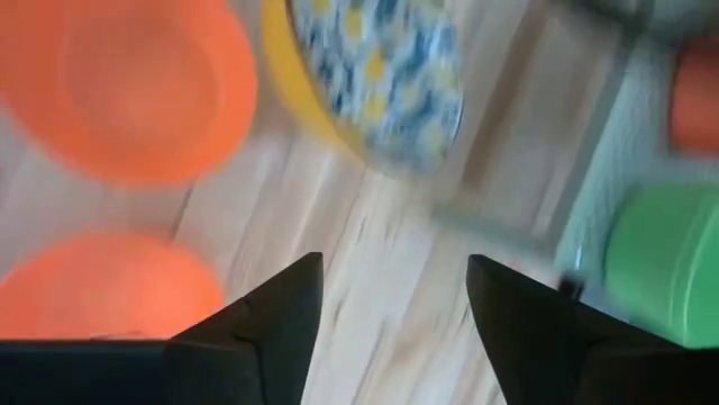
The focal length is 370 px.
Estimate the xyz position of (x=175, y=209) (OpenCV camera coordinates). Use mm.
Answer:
(-126, 2, 246)

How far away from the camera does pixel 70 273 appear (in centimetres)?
22.1

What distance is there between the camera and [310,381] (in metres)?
0.321

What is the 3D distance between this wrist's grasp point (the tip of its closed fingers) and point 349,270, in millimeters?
213

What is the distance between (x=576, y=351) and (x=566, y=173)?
427mm

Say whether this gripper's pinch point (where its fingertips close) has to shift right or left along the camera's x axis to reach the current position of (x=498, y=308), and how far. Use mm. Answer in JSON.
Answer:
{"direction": "right", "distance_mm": 22}

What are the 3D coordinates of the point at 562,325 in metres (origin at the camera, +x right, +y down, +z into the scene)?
(0.036, 0.021, 0.064)

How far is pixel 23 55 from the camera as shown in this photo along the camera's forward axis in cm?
17.9

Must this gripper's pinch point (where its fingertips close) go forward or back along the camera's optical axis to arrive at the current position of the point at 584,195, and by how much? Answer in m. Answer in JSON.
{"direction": "forward", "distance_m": 0.119}

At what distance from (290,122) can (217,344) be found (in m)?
0.231

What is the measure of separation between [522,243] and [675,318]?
7.88 inches

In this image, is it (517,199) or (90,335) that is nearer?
(90,335)

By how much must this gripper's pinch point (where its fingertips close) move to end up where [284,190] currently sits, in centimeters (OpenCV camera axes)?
(-6.9, -3.1, 16.9)

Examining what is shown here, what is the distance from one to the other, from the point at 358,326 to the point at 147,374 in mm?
313

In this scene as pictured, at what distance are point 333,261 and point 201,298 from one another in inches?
4.19

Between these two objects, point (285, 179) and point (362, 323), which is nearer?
point (285, 179)

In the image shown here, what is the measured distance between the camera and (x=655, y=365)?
0.046 metres

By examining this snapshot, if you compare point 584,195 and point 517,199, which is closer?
point 584,195

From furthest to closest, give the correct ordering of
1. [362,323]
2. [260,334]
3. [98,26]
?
[362,323] → [98,26] → [260,334]

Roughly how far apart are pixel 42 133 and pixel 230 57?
0.340 ft

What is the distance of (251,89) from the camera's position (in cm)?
21.0

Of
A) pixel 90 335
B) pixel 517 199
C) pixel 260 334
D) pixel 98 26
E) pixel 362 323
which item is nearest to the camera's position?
pixel 260 334

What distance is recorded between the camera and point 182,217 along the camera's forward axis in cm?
24.9

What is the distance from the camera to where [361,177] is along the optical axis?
1.004ft

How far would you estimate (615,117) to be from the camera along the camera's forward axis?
22.6 cm

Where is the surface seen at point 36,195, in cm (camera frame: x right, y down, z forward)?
(-19.0, -0.7, 21.1)

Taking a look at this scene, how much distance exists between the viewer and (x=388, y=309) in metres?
0.345
